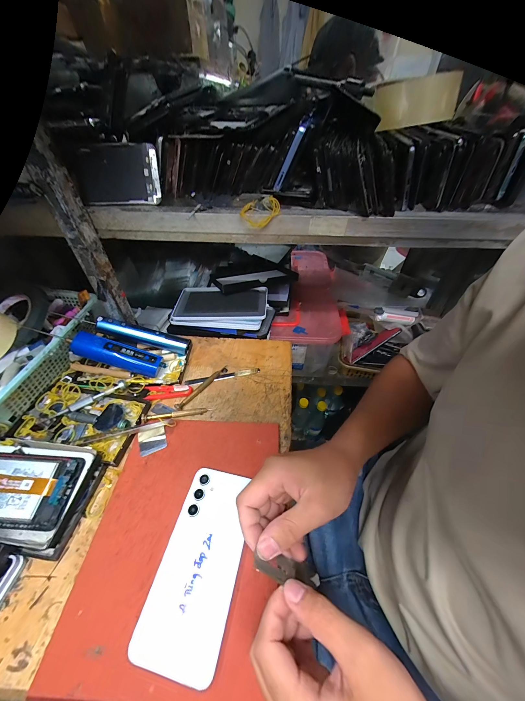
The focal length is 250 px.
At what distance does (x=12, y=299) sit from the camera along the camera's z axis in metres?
0.429

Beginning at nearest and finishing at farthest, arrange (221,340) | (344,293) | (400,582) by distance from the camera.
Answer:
1. (400,582)
2. (221,340)
3. (344,293)

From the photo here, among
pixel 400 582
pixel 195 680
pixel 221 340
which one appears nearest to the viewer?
pixel 195 680

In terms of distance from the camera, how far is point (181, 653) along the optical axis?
214 millimetres

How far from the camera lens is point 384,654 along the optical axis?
17.0 centimetres

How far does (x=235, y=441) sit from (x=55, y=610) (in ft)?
0.749

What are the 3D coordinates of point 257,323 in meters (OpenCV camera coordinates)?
(-0.009, -0.050, 0.468)

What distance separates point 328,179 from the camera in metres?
0.322

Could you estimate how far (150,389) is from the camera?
40.6cm

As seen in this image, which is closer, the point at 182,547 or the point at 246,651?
the point at 246,651

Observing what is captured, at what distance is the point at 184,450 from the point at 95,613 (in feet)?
0.525

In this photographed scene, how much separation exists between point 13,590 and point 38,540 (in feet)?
0.137

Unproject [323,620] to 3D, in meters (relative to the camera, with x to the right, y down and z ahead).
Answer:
(0.044, 0.193, 0.182)

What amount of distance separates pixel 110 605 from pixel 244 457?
182 millimetres

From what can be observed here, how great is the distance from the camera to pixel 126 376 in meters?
0.415

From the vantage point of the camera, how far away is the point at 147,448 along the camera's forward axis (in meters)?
0.345

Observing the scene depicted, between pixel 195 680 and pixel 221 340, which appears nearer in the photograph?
pixel 195 680

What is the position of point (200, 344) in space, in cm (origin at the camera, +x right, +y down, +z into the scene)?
(-11.8, -1.1, 48.3)

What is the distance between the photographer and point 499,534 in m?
0.213

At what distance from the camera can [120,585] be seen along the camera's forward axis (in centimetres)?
25.1

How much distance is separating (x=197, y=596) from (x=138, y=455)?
0.556 ft

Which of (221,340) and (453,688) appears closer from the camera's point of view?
(453,688)

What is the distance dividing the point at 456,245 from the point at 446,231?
3.0 centimetres
